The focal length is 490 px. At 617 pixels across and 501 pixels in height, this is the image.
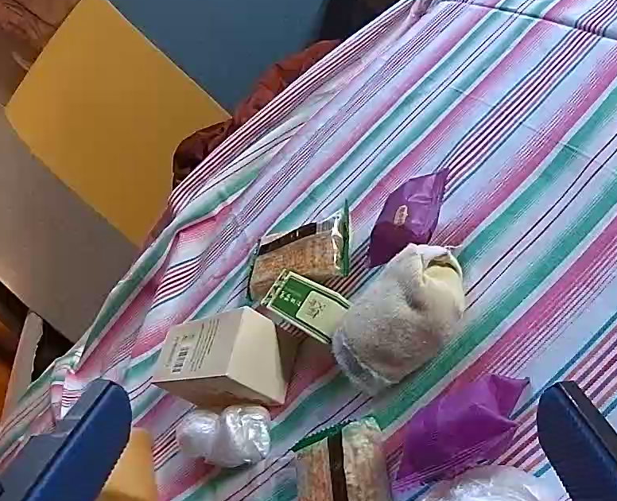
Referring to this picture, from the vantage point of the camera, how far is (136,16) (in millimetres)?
882

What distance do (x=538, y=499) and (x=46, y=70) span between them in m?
1.126

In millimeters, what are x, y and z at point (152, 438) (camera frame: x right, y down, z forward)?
(-137, 163, 388)

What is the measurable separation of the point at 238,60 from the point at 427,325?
84.7 centimetres

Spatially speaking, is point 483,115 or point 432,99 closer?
point 483,115

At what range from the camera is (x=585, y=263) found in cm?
21.2

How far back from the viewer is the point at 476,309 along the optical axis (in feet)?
0.810

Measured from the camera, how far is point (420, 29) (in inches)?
18.13

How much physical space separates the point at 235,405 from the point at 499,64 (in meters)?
0.321

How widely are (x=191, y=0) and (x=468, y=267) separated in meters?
0.864

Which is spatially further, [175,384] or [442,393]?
[175,384]

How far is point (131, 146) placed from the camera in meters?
0.989

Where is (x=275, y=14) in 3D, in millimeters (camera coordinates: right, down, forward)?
(-70, -472, 900)

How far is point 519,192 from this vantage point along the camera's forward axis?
0.878 feet

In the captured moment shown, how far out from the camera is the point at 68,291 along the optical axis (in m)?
1.135

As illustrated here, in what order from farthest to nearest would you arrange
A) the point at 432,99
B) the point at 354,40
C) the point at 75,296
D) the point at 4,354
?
the point at 4,354 → the point at 75,296 → the point at 354,40 → the point at 432,99

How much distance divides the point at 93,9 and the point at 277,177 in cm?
72.3

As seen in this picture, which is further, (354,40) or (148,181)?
(148,181)

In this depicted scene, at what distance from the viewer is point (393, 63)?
0.459 metres

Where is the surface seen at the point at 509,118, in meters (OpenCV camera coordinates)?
(0.137, -0.091, 0.307)

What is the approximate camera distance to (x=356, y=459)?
0.222 metres

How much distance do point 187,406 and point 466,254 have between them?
0.256m

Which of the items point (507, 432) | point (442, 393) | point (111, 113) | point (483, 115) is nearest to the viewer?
point (507, 432)
